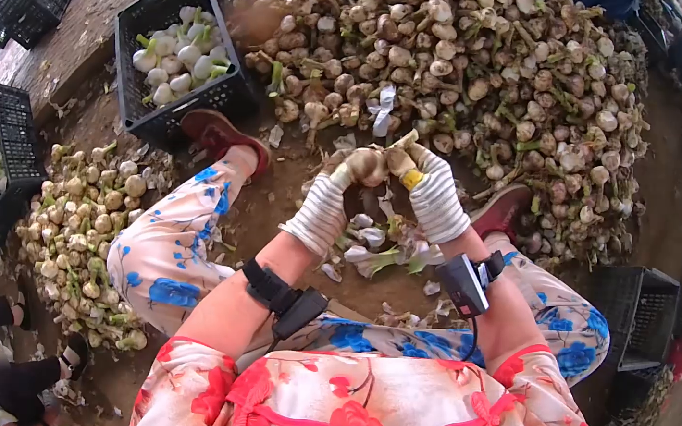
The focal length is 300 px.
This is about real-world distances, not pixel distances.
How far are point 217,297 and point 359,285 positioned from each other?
43.6cm

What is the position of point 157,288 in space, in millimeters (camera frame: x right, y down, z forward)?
(-234, 101, 319)

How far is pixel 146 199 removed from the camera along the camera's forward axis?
667 mm

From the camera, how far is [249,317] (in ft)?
0.957

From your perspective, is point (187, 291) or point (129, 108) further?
point (129, 108)

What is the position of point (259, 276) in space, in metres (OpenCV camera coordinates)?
(-0.086, 0.069, 0.303)

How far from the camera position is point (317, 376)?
21.7cm

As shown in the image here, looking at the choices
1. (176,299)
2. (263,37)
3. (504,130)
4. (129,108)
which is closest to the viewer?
(176,299)

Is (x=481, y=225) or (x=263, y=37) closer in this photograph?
(x=481, y=225)

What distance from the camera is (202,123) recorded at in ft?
1.908

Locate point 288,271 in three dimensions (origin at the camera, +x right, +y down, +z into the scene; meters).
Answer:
(-0.058, 0.066, 0.322)

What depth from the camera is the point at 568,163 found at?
51.7 cm

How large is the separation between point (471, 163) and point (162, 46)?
2.866ft

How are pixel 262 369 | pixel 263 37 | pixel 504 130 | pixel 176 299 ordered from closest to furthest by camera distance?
pixel 262 369 → pixel 176 299 → pixel 504 130 → pixel 263 37

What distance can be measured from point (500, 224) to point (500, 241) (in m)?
0.043

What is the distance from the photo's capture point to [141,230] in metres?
0.342

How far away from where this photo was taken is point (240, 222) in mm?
681

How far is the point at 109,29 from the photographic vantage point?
63.3 centimetres

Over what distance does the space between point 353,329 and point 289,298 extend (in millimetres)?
98

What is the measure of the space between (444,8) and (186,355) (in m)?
0.727

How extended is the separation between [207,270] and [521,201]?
693 mm

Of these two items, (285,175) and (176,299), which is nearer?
(176,299)

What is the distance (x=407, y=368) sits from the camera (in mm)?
242
